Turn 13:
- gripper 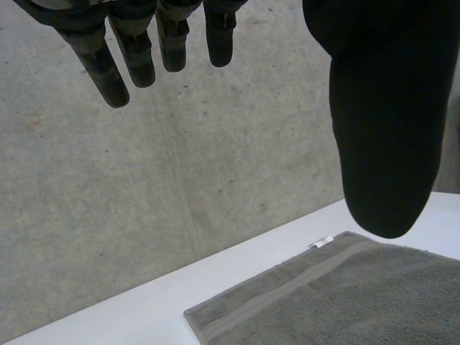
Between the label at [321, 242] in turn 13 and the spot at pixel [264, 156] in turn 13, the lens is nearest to the label at [321, 242] in turn 13.
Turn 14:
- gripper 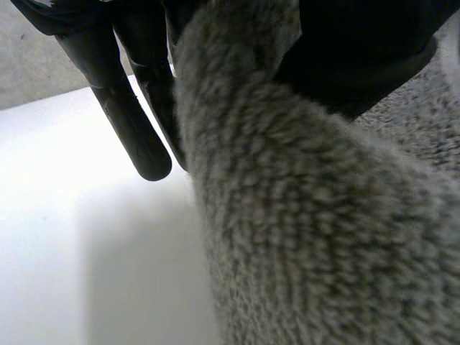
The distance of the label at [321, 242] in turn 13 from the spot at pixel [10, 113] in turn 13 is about 26.6 inches.
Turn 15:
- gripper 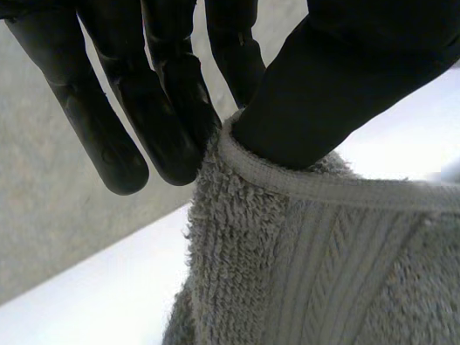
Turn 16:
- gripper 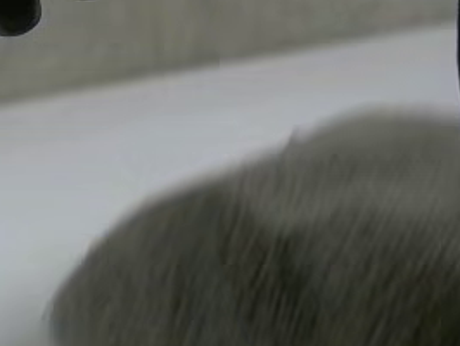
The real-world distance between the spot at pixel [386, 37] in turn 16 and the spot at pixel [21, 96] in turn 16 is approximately 15.2 inches.
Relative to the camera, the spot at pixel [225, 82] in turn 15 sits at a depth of 26.7 inches.
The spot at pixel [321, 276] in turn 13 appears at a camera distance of 19.3 inches.
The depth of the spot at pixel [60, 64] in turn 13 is 22.4 inches.
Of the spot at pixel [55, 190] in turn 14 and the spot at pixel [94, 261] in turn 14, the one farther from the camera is the spot at pixel [55, 190] in turn 14.
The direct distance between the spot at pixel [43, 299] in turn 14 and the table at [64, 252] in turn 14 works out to 1.4 inches.
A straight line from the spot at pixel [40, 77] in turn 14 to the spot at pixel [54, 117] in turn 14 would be 5.2 inches long.
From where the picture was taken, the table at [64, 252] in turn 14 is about 8.6 inches away.
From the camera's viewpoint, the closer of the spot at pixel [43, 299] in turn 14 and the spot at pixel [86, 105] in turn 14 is the spot at pixel [43, 299] in turn 14.
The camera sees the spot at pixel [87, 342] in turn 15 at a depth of 15.6 inches.
